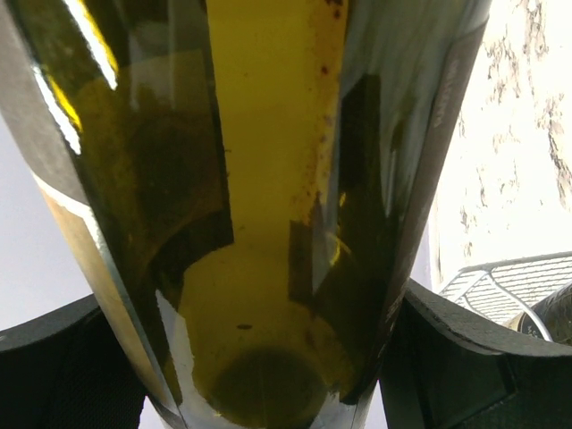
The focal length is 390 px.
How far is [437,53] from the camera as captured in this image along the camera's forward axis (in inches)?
1.93

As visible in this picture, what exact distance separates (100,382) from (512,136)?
0.436 metres

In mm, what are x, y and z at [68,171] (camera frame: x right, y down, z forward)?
(-29, -6, 51)

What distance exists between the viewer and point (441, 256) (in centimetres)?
59.2

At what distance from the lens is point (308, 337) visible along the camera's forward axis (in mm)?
68

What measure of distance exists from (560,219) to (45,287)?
669 millimetres

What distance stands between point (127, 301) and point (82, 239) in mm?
13

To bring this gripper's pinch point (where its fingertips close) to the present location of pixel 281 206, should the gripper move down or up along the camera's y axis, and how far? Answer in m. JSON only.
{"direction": "up", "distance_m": 0.022}

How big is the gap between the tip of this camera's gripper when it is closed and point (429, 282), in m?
0.559

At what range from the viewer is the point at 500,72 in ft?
1.354

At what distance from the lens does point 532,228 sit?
1.267 feet

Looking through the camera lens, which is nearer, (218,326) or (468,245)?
(218,326)

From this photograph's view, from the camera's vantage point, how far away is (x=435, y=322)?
0.283 feet

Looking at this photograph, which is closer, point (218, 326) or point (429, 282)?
point (218, 326)

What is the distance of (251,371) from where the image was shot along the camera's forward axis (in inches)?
2.72

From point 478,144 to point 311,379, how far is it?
1.535 feet

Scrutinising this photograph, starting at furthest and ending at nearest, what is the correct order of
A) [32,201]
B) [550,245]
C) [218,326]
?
1. [32,201]
2. [550,245]
3. [218,326]

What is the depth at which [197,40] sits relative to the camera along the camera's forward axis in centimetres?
4.2

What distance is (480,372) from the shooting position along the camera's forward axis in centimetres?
6.5

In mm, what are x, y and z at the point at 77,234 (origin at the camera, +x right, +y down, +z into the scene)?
(-33, 3, 60)

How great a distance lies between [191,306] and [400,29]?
4.9 centimetres

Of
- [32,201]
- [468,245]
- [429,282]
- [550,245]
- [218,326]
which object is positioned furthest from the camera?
[429,282]

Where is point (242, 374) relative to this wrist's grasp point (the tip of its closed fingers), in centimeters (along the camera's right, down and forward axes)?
(-0.1, 0.8, -7.9)

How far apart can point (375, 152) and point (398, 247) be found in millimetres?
21

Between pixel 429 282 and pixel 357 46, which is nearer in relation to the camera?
pixel 357 46

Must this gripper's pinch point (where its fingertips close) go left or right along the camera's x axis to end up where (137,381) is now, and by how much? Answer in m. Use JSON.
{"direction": "left", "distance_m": 0.037}

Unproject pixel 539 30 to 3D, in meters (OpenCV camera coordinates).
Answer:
(0.232, -0.168, 0.352)
